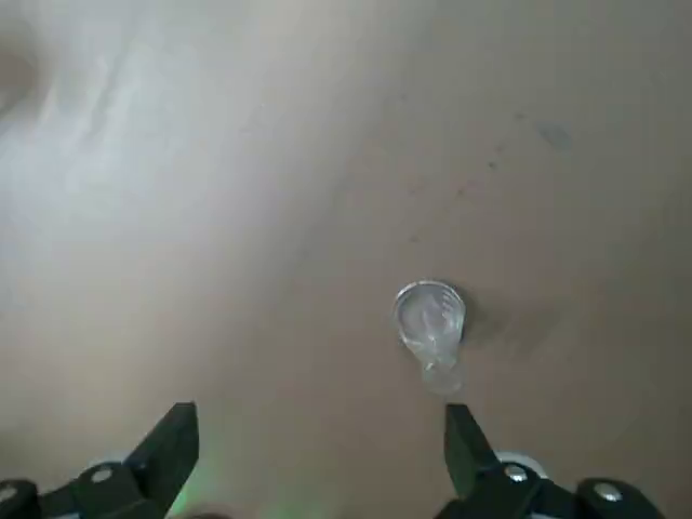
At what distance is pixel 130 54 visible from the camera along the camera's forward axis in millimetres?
451

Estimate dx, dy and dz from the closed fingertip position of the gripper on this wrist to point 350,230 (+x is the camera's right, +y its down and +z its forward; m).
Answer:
(0.013, -0.090, 0.331)

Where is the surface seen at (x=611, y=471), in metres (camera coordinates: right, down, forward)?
(0.350, 0.280, 0.551)

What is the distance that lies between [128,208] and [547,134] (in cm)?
48.4

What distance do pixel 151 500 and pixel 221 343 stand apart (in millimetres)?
445

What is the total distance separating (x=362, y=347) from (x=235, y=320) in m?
0.165

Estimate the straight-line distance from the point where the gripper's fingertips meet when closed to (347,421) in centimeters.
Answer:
43.3

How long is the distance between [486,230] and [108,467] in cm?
43.9

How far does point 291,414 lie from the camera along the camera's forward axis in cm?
56.2

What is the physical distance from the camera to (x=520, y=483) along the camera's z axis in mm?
91

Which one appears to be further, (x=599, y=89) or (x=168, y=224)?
(x=168, y=224)

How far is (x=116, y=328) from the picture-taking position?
21.45 inches

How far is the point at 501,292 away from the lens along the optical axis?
494 mm

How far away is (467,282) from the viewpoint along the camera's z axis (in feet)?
1.619

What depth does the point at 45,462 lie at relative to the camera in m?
0.615

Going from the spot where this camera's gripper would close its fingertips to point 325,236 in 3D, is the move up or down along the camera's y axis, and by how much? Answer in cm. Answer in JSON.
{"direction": "up", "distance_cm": 8.4}

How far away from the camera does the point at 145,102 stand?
463mm

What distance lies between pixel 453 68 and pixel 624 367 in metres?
0.409

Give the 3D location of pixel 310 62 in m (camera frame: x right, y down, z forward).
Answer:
(-0.039, -0.210, 0.439)

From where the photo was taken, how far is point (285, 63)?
0.442 metres

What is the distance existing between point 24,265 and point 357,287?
1.397 feet

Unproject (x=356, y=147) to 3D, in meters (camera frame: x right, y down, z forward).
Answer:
(0.010, -0.125, 0.460)

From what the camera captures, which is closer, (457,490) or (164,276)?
(457,490)

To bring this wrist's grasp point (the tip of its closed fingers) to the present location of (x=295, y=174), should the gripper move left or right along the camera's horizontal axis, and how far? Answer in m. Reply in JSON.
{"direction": "left", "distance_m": 0.050}

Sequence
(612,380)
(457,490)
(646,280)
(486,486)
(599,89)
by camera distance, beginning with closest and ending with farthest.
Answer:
(486,486) → (457,490) → (599,89) → (646,280) → (612,380)

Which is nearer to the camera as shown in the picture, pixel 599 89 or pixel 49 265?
pixel 599 89

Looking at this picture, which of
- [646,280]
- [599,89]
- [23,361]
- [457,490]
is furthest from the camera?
[23,361]
